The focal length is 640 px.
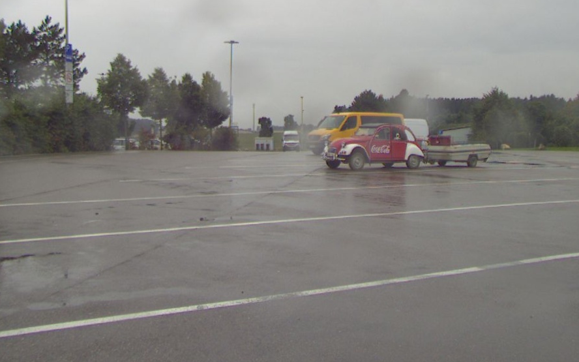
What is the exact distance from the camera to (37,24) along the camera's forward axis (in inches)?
2253

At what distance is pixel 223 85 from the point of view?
177ft

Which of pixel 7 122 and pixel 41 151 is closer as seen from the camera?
pixel 7 122

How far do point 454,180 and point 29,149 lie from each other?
56.8ft

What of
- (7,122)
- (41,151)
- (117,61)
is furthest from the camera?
(117,61)

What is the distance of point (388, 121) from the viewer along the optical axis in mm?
22176

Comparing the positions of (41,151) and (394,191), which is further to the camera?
(41,151)

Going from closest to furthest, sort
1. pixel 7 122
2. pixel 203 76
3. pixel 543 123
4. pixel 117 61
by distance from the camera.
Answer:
pixel 7 122
pixel 117 61
pixel 203 76
pixel 543 123

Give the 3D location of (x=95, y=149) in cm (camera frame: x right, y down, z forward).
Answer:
(-1016, -156, 3270)

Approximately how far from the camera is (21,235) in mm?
7868

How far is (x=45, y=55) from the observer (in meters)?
56.5

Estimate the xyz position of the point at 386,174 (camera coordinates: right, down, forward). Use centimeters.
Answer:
(323, -26, 2216)

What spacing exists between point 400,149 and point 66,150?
1615 cm

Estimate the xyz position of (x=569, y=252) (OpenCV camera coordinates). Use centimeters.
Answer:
(328, 80, 809)

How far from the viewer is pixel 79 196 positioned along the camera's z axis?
11.8 metres

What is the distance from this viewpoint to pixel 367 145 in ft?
71.1

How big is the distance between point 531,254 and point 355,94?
49.9 metres

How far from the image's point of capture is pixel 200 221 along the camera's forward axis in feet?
30.9

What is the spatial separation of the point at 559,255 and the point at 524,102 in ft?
243

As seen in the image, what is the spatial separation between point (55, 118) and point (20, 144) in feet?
10.8

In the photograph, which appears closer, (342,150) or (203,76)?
(342,150)

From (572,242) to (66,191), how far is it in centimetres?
874

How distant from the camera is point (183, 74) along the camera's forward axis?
159 feet
